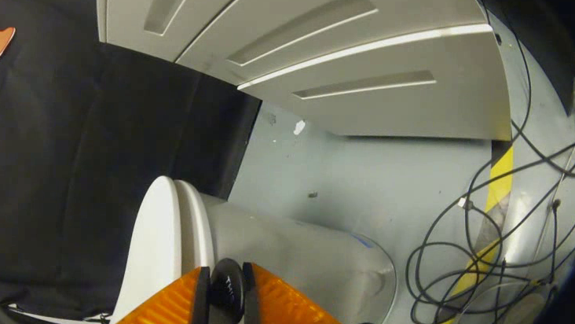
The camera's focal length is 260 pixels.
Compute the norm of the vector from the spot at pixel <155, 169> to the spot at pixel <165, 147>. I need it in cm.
12.6
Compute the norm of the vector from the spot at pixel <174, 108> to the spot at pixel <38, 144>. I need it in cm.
62.6
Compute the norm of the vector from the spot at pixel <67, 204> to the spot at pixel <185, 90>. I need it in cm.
79.0
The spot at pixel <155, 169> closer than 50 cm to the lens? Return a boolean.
False
